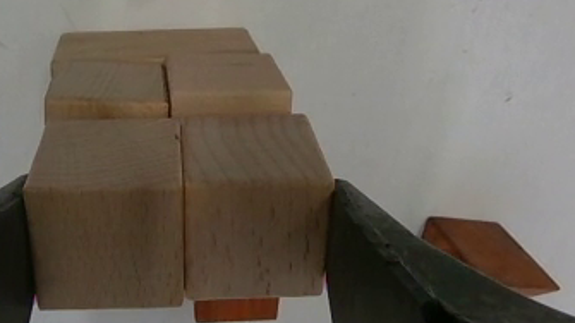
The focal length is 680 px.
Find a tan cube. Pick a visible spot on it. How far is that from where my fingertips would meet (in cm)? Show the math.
Where the fingertips would meet: pixel (183, 191), depth ≈ 14.9 cm
Tan cube: pixel (103, 184), depth ≈ 12.9 cm
Ahead = object depth − fingertip depth = 12.9 − 14.9 = -2.0 cm
Right of the fingertips ≈ -1.5 cm
Down from the fingertips ≈ -0.4 cm
Total distance = √(ahead² + right² + down²) = √((-2.0)² + (-1.5)² + (-0.4)²) = 2.5 cm
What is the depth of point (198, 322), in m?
0.241
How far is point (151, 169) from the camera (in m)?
0.133
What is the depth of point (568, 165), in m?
0.252
